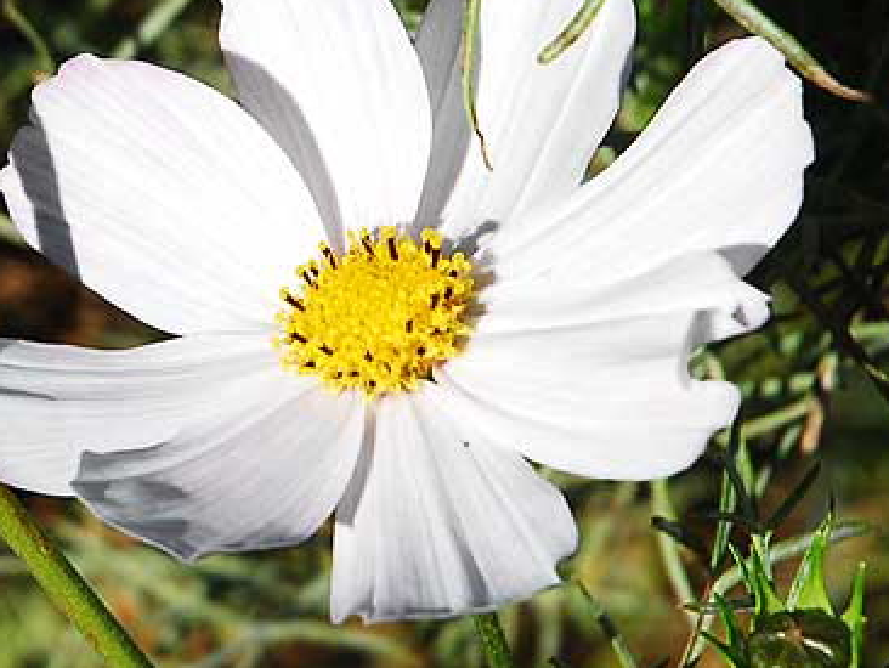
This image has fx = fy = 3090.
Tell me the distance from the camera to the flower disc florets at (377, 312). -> I'd estimate 25.3 cm.
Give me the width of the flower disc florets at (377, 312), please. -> 1.7 cm or so.
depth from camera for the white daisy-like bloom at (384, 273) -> About 25.4 cm.
